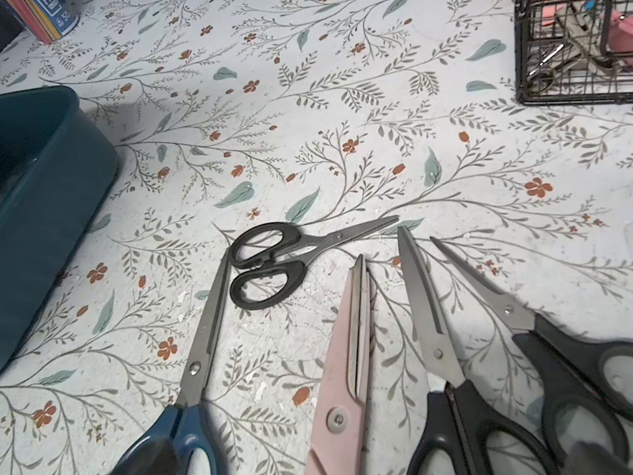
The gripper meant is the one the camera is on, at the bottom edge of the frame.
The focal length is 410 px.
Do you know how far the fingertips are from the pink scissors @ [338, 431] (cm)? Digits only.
12.6
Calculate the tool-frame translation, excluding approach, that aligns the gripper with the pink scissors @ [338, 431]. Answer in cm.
left by 2.0 / down by 9.3
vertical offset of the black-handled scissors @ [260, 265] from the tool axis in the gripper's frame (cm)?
down by 6.0
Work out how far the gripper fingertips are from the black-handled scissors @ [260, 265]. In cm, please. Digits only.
20.7
